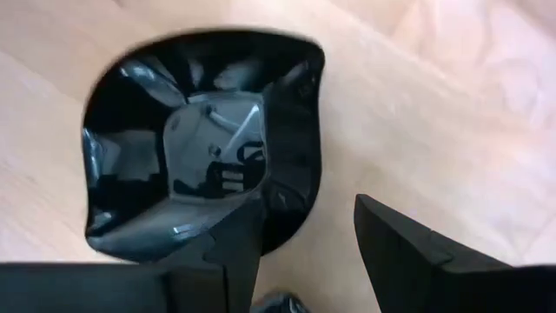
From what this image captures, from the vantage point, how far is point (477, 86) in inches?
4.40

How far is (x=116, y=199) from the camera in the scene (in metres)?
0.124

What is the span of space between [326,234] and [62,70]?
0.474ft

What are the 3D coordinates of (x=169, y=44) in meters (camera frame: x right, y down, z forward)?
(-0.046, -0.048, 0.118)

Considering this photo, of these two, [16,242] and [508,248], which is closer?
[508,248]

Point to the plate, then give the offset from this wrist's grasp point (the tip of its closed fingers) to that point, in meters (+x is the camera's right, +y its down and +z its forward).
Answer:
(201, 140), offset (-0.045, -0.026, 0.013)

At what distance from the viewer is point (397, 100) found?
11.6cm

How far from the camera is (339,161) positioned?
0.120 m

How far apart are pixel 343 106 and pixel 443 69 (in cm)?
4.2

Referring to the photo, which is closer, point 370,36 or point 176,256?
point 176,256

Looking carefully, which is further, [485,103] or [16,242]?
[16,242]

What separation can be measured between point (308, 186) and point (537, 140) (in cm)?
9.2

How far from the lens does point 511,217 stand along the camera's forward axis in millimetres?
114

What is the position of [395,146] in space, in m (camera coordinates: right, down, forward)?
(0.048, -0.005, 0.117)

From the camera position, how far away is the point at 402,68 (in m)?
0.115

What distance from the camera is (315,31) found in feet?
0.387

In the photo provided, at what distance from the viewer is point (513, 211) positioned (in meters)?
0.113
